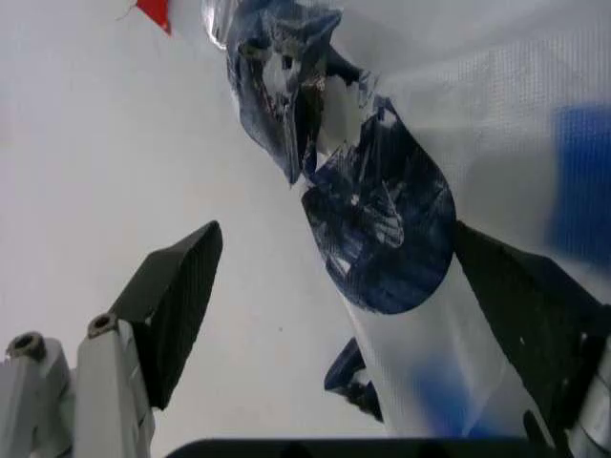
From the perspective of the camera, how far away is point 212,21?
164mm

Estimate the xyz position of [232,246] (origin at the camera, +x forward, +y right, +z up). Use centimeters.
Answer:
(22.4, -5.0, -0.8)

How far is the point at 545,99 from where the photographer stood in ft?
0.38

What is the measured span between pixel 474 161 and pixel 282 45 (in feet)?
0.30

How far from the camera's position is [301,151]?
13.9 cm

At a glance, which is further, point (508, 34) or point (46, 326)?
point (46, 326)

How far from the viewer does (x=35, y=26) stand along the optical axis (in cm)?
23.3

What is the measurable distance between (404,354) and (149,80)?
207 millimetres

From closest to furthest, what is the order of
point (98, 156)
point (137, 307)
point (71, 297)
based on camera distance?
point (137, 307) → point (98, 156) → point (71, 297)

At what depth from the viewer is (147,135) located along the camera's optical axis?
0.22 m

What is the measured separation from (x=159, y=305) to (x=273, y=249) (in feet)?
0.42

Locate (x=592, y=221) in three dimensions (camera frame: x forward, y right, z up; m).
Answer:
(0.122, 0.116, 0.003)

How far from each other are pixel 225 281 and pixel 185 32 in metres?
0.13

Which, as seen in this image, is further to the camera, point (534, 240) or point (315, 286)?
point (315, 286)

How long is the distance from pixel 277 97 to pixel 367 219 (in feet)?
0.18

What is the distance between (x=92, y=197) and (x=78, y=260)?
0.293 ft

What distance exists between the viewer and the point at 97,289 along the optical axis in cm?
34.3

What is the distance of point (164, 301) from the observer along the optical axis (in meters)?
0.08

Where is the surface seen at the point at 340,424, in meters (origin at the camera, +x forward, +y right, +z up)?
(0.240, 0.030, -0.112)

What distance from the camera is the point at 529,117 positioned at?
0.12m

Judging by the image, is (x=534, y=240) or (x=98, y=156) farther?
(x=98, y=156)

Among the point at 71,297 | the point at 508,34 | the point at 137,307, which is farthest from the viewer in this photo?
the point at 71,297

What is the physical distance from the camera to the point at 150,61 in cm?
19.7
